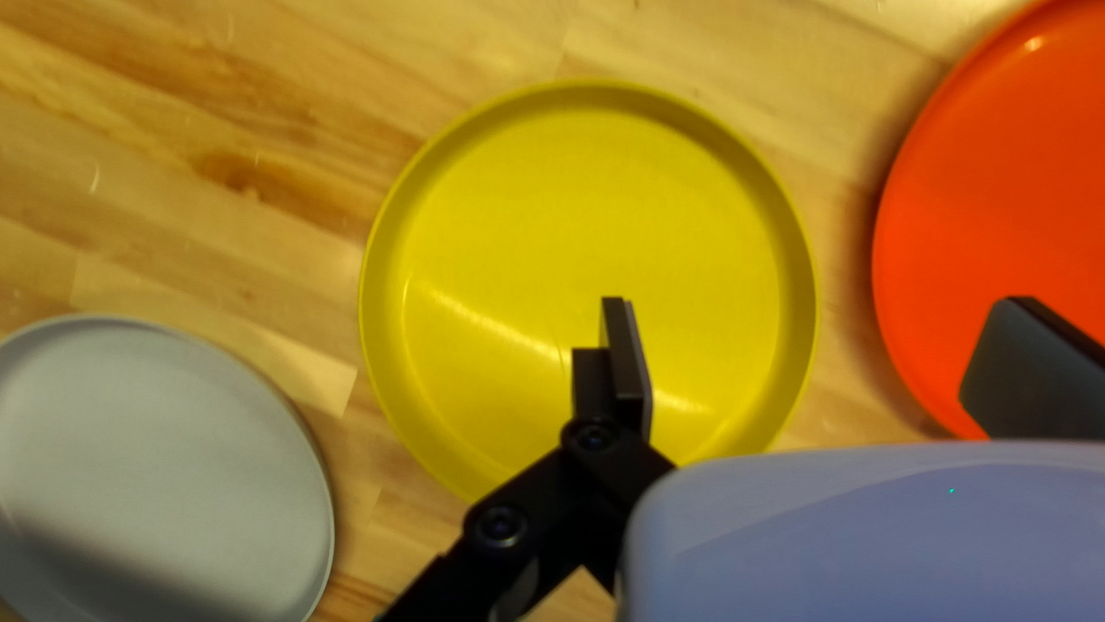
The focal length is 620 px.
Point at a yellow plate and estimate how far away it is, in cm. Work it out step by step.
Location: (577, 231)
Edges: (359, 317), (806, 241)
Size in pixels = √((806 - 359)² + (317 - 241)²) = 453 px
Real size ≈ 24.2 cm
Depth = focal length · real size / size in pixels = 620 · 24.2 / 453 = 33.1 cm
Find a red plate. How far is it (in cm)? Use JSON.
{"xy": [1002, 208], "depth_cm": 32.1}
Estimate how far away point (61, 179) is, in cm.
35.6
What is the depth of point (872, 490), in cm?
7.4
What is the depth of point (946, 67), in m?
0.310
